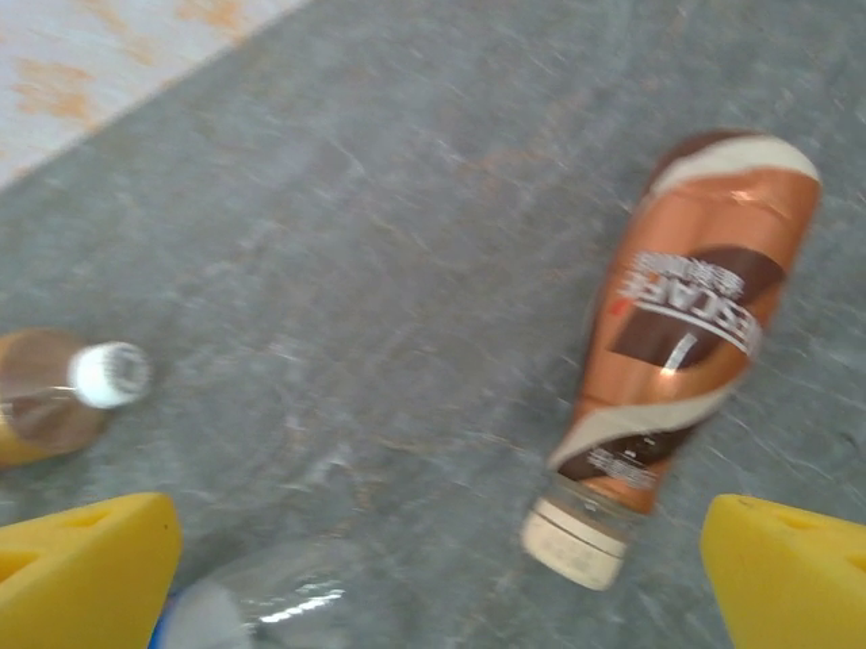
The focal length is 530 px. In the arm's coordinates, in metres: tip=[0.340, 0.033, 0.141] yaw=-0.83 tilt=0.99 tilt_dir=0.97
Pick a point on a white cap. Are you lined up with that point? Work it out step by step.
White cap: pixel (110, 375)
Going straight down, the gripper lands at: (533, 560)
Offset right in the picture ≈ -0.188 m
Offset up in the picture ≈ 0.081 m
Picture right, in the arm's axes = (cos(yaw), sin(yaw)) = (cos(-0.83), sin(-0.83)) = (0.675, -0.738)
Picture up, in the arm's axes = (-sin(yaw), cos(yaw)) = (0.738, 0.675)
Move = offset right × picture right + offset up × picture up = -0.188 × (0.675, -0.738) + 0.081 × (0.738, 0.675) = (-0.067, 0.193) m
Goal = tip + move = (0.340, 0.033) + (-0.067, 0.193) = (0.273, 0.226) m
Length of the move = √((-0.067)² + 0.193²) = 0.204 m
Lined up (within 0.02 m)? 0.204 ≥ 0.02, so no
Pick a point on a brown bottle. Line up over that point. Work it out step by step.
Brown bottle: pixel (701, 264)
Going straight down, the gripper lands at: (533, 560)
Offset right in the picture ≈ 0.066 m
Offset up in the picture ≈ 0.084 m
Picture right, in the arm's axes = (cos(yaw), sin(yaw)) = (cos(-0.83), sin(-0.83)) = (0.675, -0.738)
Picture up, in the arm's axes = (-sin(yaw), cos(yaw)) = (0.738, 0.675)
Move = offset right × picture right + offset up × picture up = 0.066 × (0.675, -0.738) + 0.084 × (0.738, 0.675) = (0.107, 0.008) m
Goal = tip + move = (0.340, 0.033) + (0.107, 0.008) = (0.447, 0.041) m
Length of the move = √(0.107² + 0.008²) = 0.107 m
Already lined up (within 0.02 m)? 0.107 ≥ 0.02, so no
